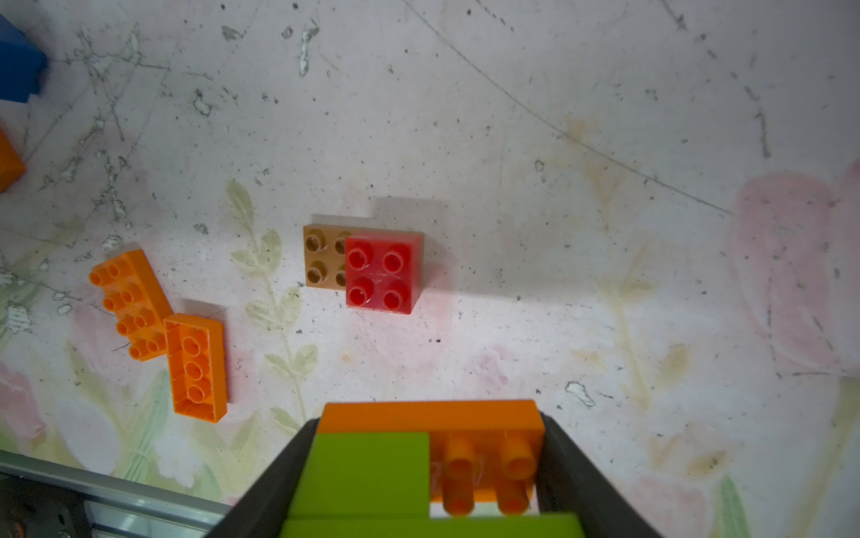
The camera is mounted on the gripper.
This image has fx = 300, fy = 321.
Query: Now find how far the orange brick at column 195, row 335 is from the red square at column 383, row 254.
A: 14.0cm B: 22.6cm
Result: A
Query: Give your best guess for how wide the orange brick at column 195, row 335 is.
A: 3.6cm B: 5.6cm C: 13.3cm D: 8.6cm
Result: A
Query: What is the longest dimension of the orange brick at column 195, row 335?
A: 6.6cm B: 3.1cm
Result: A
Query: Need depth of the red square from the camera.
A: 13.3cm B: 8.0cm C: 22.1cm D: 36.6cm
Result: A
